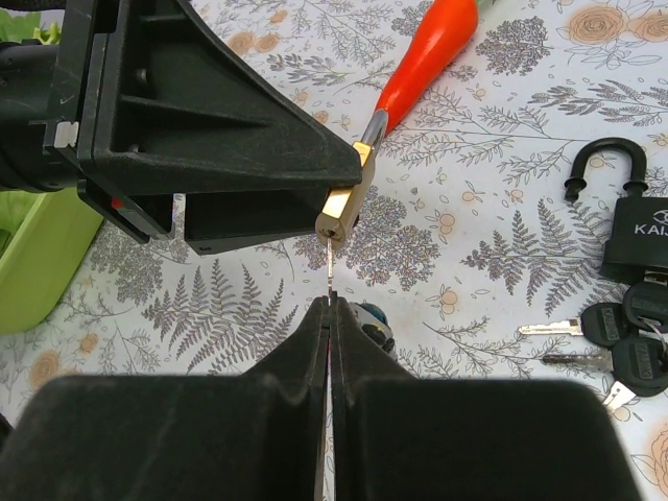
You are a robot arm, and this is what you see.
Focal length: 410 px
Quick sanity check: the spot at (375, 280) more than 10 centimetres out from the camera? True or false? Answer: True.
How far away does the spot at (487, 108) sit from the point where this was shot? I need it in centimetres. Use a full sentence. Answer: The spot at (487, 108) is at a depth of 33 centimetres.
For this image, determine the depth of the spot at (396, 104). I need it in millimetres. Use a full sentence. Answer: In this image, the depth of the spot at (396, 104) is roughly 338 millimetres.
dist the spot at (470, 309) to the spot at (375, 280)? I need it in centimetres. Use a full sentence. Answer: Between the spot at (470, 309) and the spot at (375, 280), the distance is 7 centimetres.
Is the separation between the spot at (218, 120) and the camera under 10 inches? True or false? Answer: True.
